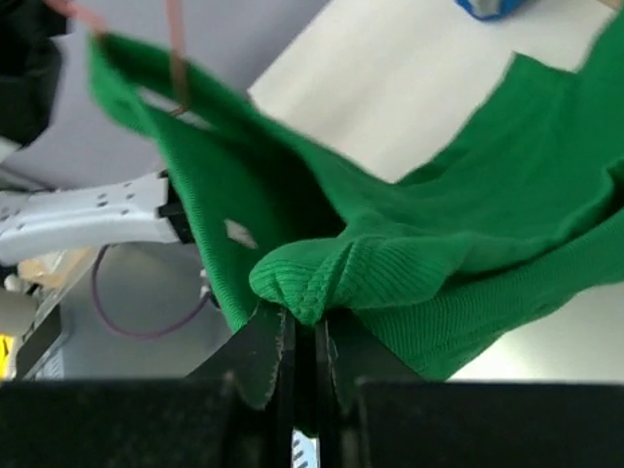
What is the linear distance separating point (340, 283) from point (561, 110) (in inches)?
14.78

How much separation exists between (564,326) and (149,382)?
1.398 ft

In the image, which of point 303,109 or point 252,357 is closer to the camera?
point 252,357

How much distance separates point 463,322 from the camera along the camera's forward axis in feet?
0.519

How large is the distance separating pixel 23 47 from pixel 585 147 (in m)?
0.408

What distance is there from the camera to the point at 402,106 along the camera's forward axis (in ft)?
1.925

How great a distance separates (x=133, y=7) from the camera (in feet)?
2.282

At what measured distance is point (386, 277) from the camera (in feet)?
0.392

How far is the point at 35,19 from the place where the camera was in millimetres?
338

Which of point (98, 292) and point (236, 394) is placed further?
point (98, 292)

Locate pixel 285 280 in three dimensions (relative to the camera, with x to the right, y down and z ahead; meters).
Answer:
(-0.006, 0.010, 0.113)

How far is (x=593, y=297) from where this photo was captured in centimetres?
39.8

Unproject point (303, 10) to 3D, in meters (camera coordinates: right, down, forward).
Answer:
(-0.013, -0.342, 0.789)

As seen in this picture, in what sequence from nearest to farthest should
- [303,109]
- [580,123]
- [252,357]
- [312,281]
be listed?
[252,357] → [312,281] → [580,123] → [303,109]

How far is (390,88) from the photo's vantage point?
60.8 centimetres

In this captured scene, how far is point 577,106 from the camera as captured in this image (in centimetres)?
40.7

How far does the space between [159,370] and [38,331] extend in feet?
1.259

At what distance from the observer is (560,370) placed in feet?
1.299

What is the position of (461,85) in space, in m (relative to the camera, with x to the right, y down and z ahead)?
(0.157, -0.156, 0.545)

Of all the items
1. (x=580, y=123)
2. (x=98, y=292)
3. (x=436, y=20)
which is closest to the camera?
(x=580, y=123)

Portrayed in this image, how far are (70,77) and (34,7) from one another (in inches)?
17.26

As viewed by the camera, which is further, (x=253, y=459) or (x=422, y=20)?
(x=422, y=20)

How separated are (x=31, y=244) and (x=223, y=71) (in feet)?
1.351
